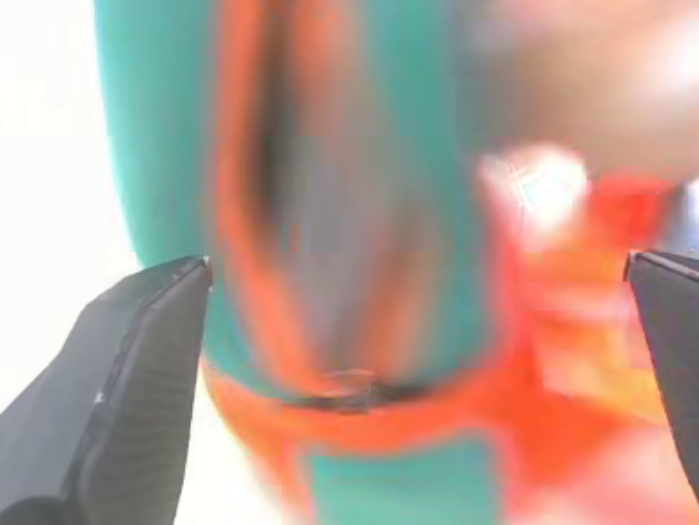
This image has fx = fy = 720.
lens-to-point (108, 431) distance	6.4 centimetres
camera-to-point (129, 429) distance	6.8 centimetres
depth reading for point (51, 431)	6.3 centimetres
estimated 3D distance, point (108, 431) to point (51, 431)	0.5 centimetres
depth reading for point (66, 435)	6.2 centimetres
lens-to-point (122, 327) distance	7.4 centimetres
